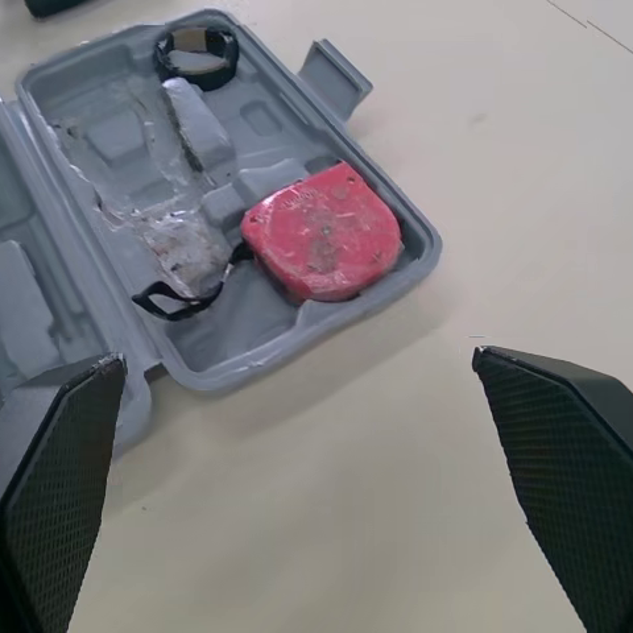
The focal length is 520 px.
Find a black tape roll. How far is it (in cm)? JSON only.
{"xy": [218, 42], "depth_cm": 28.6}
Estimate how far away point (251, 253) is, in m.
0.221
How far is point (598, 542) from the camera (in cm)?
6.8
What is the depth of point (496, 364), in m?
0.094
